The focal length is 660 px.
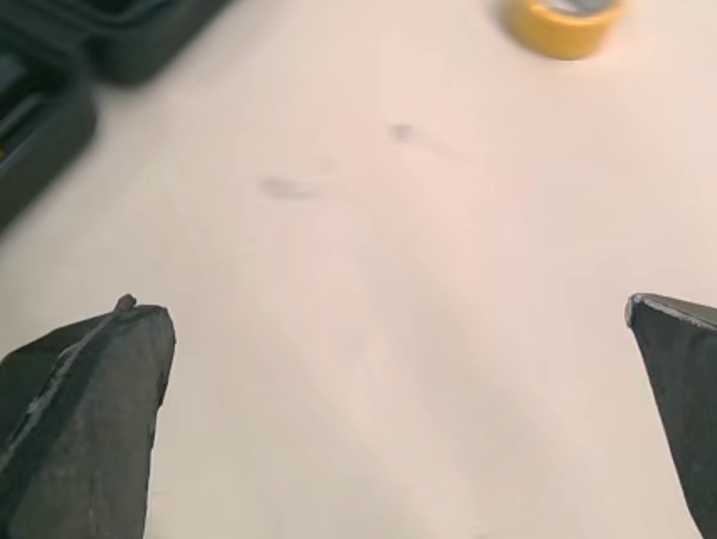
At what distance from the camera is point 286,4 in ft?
0.880

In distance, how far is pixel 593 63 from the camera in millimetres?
263

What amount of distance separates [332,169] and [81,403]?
17.4 centimetres

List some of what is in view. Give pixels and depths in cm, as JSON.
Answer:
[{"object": "tape roll", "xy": [564, 0], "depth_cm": 26.7}]

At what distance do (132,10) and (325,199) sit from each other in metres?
0.097

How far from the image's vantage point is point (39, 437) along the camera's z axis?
0.201 ft

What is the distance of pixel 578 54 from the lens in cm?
26.2

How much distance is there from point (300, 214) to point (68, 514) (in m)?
0.166

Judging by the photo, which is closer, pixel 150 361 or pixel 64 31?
pixel 150 361

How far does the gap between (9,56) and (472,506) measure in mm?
208

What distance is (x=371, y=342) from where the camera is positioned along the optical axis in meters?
0.199

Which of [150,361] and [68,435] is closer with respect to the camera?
[68,435]

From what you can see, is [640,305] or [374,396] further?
[374,396]

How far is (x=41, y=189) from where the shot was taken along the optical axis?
21.4cm

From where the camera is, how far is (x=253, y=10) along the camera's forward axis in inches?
10.44

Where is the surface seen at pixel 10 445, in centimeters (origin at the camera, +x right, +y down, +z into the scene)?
(-3.1, 1.6, 6.0)

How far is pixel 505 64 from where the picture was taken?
260 mm

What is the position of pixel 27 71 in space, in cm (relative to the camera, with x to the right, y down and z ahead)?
(-11.3, -6.8, 22.4)
